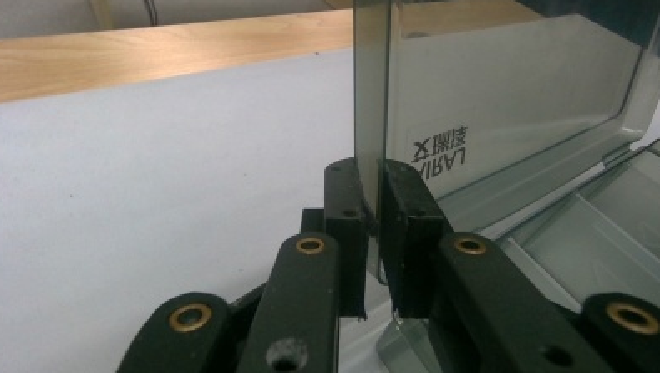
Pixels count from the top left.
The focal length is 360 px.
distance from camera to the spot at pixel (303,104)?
The camera is separated from the spot at pixel (303,104) by 223 millimeters.
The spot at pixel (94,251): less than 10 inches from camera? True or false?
true
